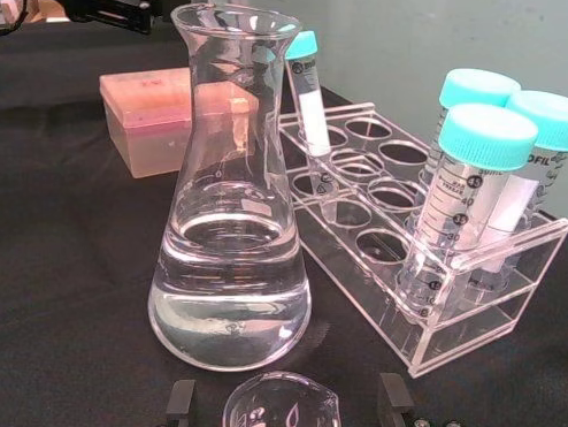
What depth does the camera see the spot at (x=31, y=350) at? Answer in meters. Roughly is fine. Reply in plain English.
Along the camera's viewing axis, the spot at (x=31, y=350) is 0.21 m out.
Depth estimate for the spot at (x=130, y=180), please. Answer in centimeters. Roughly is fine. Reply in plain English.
Along the camera's viewing axis, the spot at (x=130, y=180) is 35 cm out.
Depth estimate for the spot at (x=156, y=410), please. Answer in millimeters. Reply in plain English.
The spot at (x=156, y=410) is at a depth of 195 mm.
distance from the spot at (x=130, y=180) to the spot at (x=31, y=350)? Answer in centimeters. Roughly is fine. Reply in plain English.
The spot at (x=31, y=350) lies at a distance from the spot at (x=130, y=180) of about 16 cm.
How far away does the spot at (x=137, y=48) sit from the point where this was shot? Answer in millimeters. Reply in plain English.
The range from the camera to the spot at (x=137, y=48) is 607 mm.
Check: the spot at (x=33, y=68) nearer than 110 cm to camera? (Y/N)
Y
